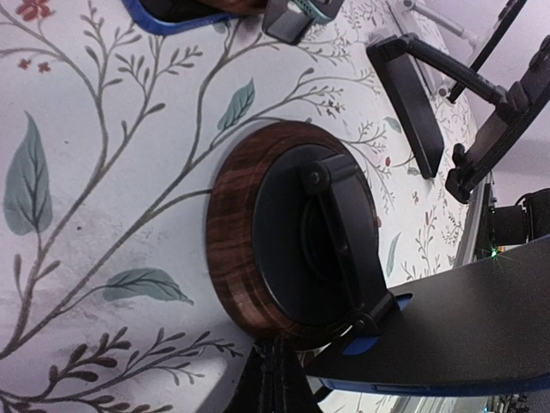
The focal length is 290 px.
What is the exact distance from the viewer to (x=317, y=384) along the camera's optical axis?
3.72 inches

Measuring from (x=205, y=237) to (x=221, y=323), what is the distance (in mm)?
29

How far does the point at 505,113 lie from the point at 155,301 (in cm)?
22.3

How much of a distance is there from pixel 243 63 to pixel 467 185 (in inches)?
7.37

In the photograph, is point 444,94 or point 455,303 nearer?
point 455,303

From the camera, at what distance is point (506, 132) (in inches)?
5.88

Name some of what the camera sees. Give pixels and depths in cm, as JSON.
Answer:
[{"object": "phone stand", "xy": [249, 232], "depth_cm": 8.9}]

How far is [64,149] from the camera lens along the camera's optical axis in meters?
0.07

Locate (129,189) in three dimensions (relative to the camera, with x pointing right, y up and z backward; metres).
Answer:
(-0.040, 0.004, -0.076)

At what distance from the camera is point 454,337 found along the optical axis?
0.07 m

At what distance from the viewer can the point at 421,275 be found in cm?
19.1

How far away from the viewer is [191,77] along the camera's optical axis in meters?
0.09

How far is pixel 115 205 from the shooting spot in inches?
2.87

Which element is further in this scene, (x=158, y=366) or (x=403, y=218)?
(x=403, y=218)

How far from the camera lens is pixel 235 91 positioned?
4.10 inches

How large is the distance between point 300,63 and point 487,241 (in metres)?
0.41

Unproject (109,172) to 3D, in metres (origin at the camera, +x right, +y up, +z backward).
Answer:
(-0.045, 0.008, -0.073)

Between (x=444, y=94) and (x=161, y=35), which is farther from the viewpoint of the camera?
(x=444, y=94)
